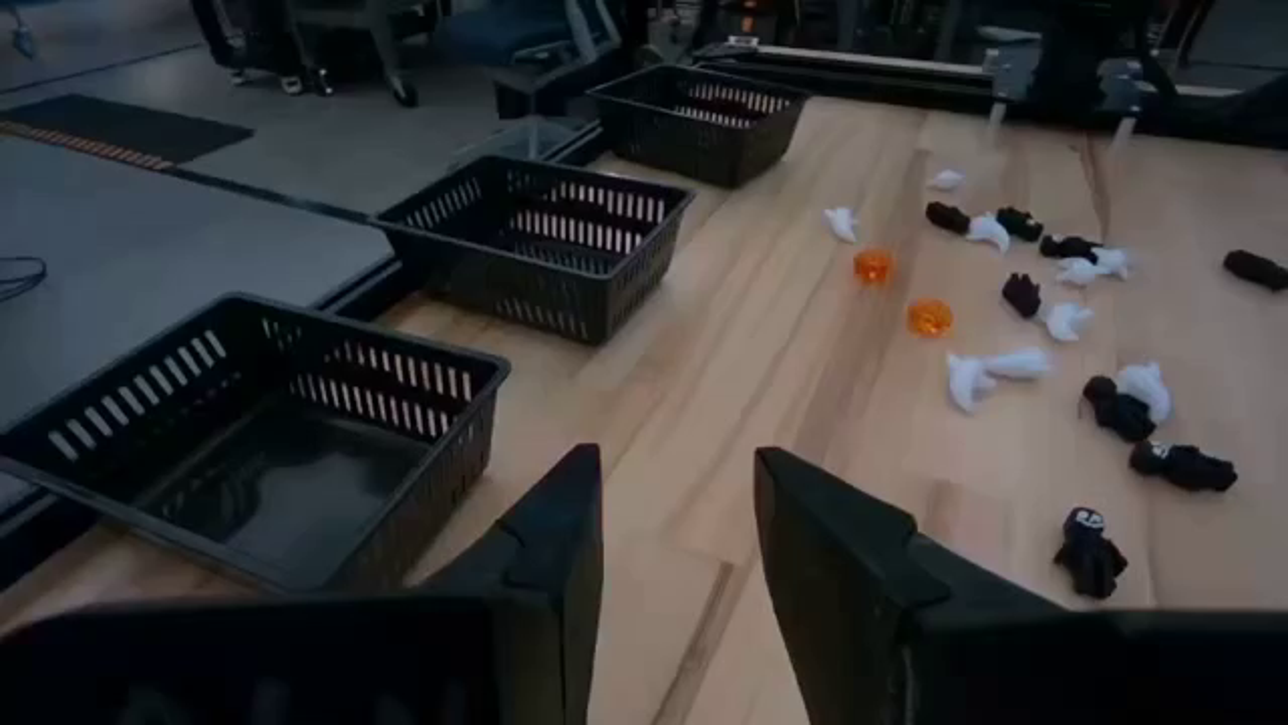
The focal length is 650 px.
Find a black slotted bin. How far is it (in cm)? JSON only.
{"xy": [274, 440], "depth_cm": 30.0}
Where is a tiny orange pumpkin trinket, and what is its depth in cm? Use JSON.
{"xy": [928, 311], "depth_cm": 36.3}
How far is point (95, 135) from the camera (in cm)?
301.9
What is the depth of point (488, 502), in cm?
27.1
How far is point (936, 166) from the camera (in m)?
0.539
